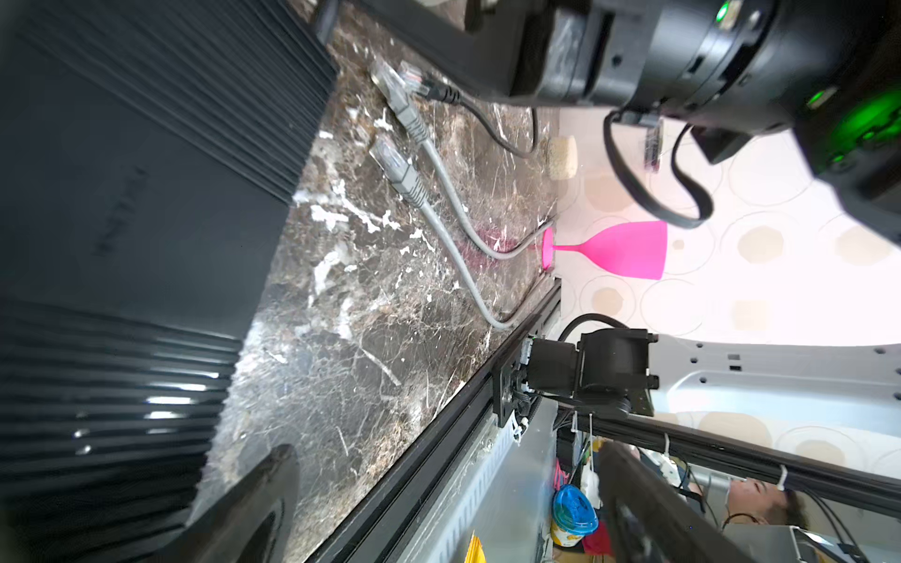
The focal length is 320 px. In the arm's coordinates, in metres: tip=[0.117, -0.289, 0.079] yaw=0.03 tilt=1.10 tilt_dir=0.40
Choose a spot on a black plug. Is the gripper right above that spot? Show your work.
Black plug: pixel (416, 82)
Spot straight below the gripper: (284, 404)
Error right in the picture ≈ 0.078 m
Error up in the picture ≈ 0.139 m
Picture right, in the arm's axes = (cos(yaw), sin(yaw)) = (cos(0.03), sin(0.03)) = (1.000, 0.030)
Picture up, in the arm's axes = (-sin(yaw), cos(yaw)) = (-0.030, 1.000)
Move = error right × picture right + error up × picture up = 0.078 × (1.000, 0.030) + 0.139 × (-0.030, 1.000) = (0.074, 0.141) m
New position = tip + move = (0.117, -0.289) + (0.074, 0.141) = (0.191, -0.148) m
Distance to move = √(0.074² + 0.141²) = 0.159 m
Lined up (within 0.02 m)? 0.159 ≥ 0.02, so no
